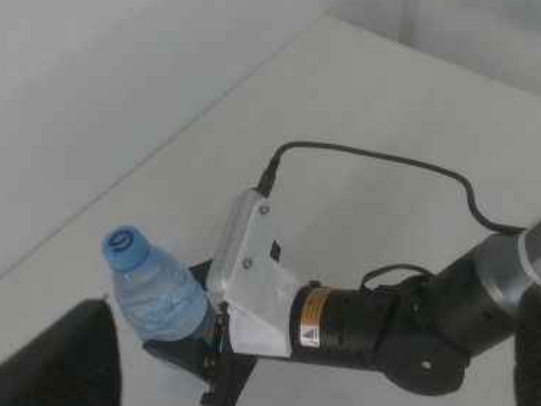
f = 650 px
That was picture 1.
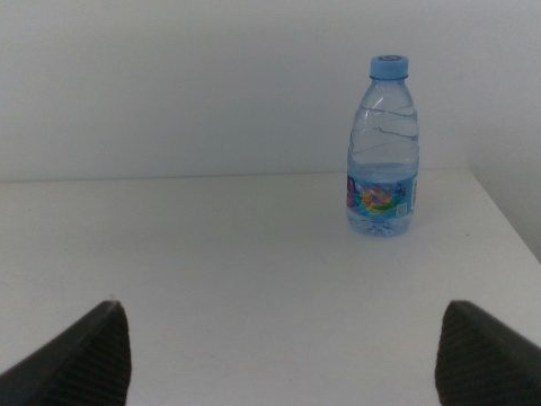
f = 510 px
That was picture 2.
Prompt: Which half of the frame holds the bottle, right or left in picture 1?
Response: left

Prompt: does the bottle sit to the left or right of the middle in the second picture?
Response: right

